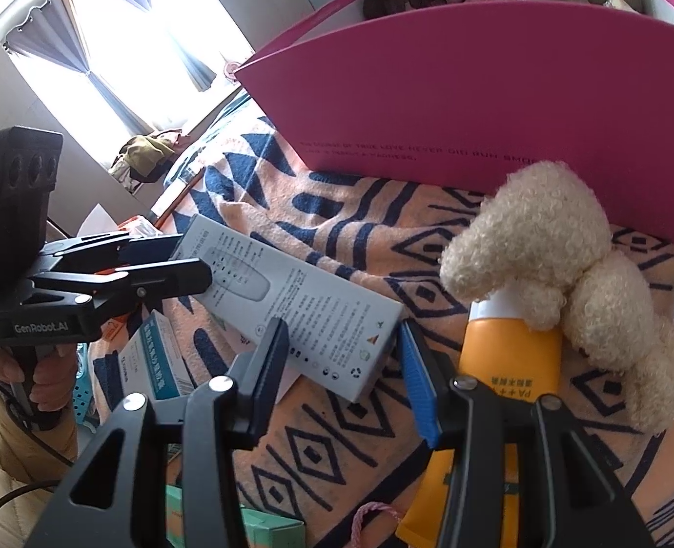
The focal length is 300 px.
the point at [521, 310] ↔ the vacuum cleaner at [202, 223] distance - not in view
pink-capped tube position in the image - not in this picture
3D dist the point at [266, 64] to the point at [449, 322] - 175 millimeters
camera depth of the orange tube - 90 millimeters
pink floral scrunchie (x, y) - not found
